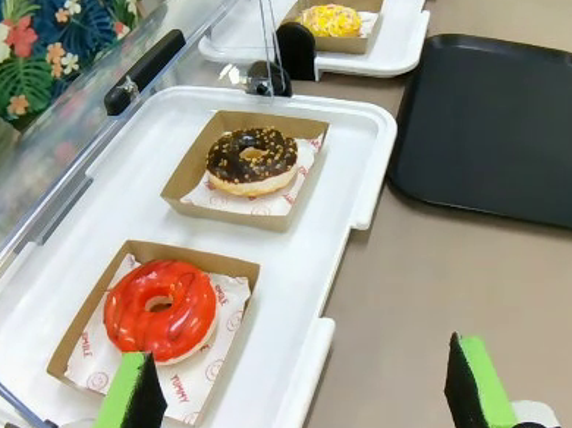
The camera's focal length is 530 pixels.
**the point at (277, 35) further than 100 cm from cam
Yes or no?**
No.

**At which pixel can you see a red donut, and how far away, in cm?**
(160, 308), 41 cm

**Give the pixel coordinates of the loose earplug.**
Loose earplug not found.

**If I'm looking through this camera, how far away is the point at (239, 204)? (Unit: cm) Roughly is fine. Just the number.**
51

